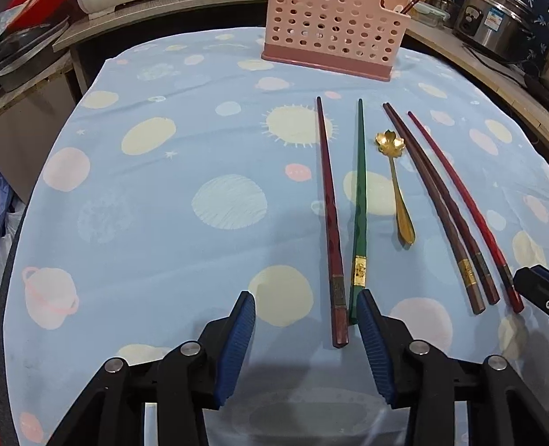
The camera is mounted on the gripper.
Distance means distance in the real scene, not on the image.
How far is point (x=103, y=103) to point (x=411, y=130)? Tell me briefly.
Around 34.8 centimeters, point to point.
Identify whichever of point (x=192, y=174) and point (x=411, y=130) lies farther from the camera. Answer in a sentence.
The more distant is point (x=411, y=130).
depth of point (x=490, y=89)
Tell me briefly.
About 38.2 centimeters from the camera.
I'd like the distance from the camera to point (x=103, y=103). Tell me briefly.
Around 24.8 centimeters.
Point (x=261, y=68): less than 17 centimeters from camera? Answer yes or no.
No.
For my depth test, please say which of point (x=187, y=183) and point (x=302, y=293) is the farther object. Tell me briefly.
point (x=187, y=183)
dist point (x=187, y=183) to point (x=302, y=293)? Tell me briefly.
Around 11.1 centimeters.
